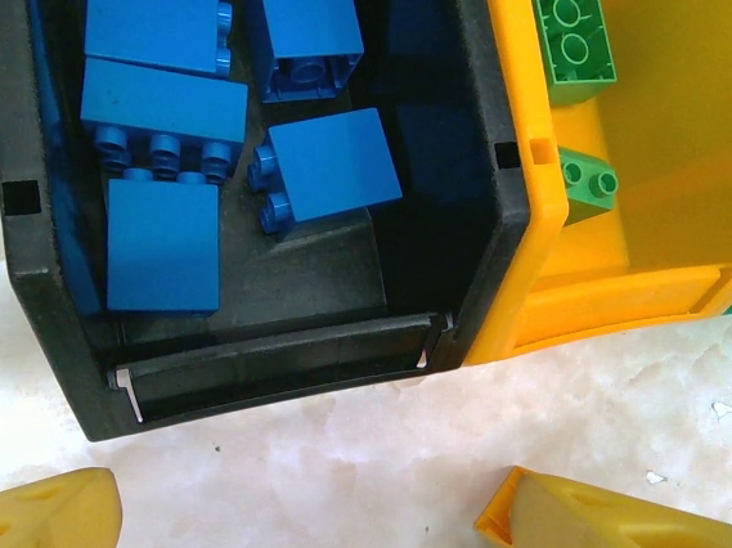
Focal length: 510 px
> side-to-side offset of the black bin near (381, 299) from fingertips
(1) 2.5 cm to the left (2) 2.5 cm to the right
2
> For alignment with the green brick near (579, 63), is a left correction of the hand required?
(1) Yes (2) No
2
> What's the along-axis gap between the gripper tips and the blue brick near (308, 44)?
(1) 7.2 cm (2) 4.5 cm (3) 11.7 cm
3
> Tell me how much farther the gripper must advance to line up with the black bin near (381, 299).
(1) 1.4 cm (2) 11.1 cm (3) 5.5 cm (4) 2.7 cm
2
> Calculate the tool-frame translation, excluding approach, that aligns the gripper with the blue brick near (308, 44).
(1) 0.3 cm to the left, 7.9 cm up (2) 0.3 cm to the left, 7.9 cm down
1
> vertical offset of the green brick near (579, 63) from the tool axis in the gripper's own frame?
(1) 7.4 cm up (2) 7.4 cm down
1
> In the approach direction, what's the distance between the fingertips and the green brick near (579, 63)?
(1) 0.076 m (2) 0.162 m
2
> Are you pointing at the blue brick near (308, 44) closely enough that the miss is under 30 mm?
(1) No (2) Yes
1
